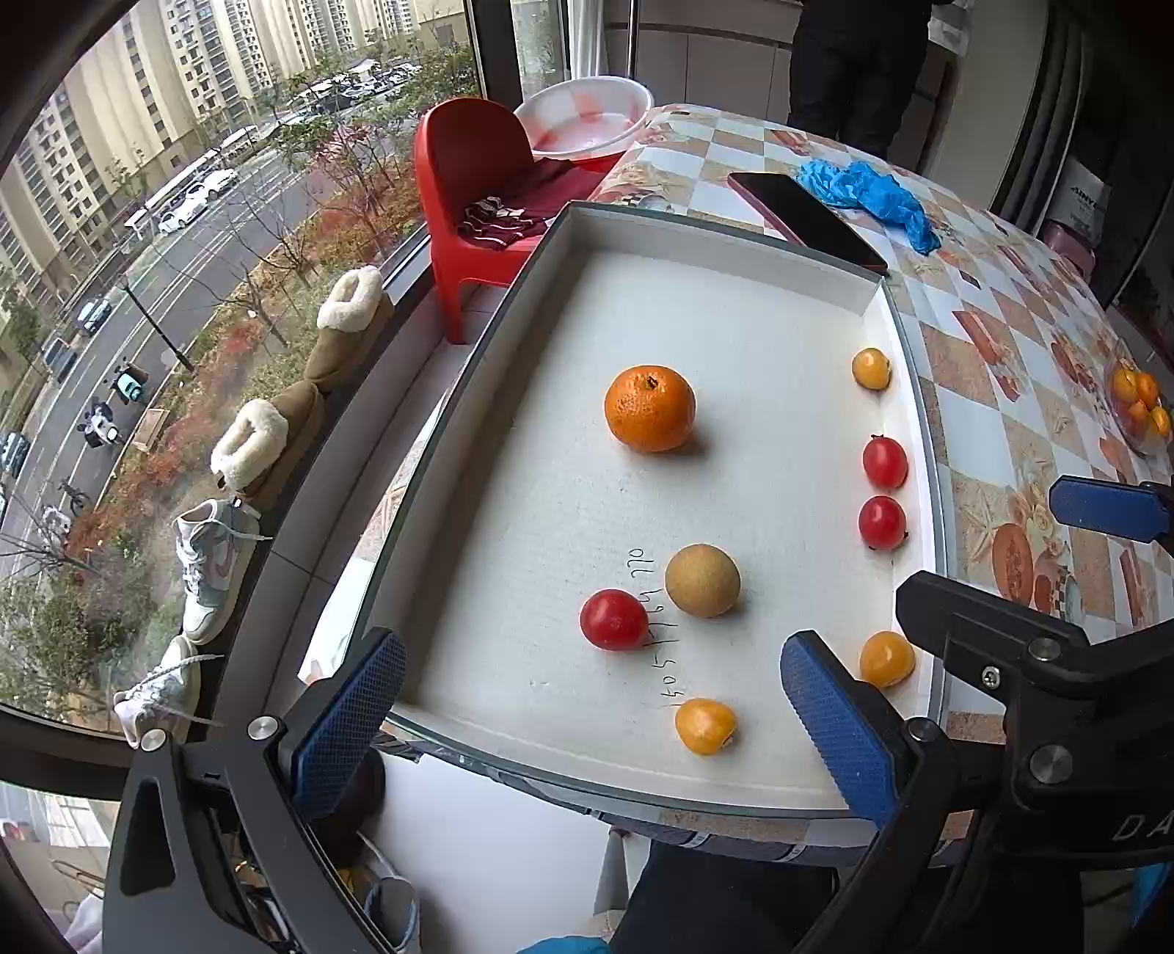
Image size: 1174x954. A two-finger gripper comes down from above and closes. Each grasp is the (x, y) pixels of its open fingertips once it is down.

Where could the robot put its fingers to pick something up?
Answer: [[614, 706], [782, 722]]

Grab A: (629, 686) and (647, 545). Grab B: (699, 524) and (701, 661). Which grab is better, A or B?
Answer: B

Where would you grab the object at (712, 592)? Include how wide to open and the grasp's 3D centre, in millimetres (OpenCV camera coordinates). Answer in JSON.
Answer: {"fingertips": [[646, 548], [746, 630]], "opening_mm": 49, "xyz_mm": [39, 33, 164]}

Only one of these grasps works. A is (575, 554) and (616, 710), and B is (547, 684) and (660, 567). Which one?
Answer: A

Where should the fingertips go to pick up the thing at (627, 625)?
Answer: [[613, 547], [624, 707]]

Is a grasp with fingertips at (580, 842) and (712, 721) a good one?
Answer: Yes

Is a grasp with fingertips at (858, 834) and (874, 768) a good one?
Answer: No

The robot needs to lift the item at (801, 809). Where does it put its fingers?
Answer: [[608, 817], [628, 742]]

